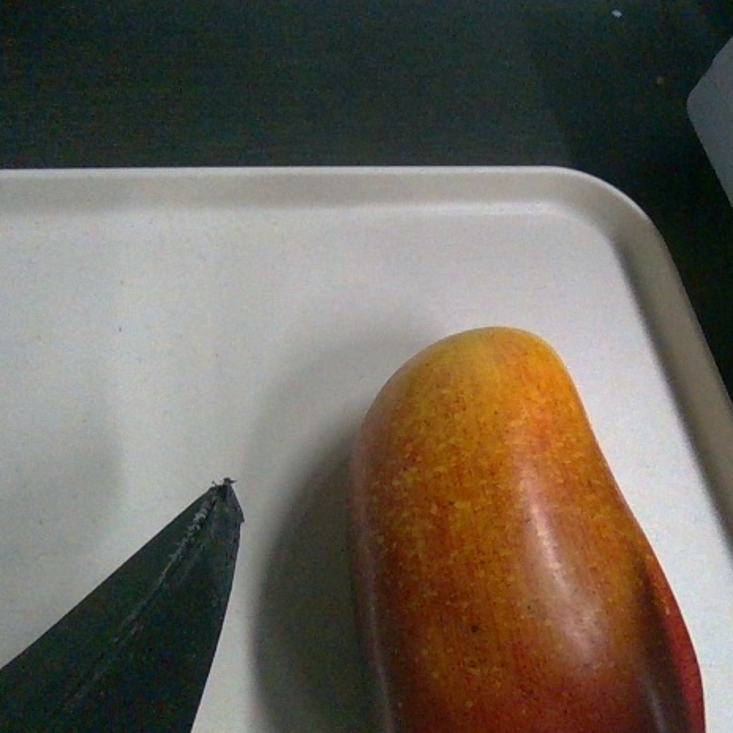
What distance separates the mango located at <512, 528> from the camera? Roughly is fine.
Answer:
The z-distance from the camera to the mango located at <512, 528> is 10 cm.
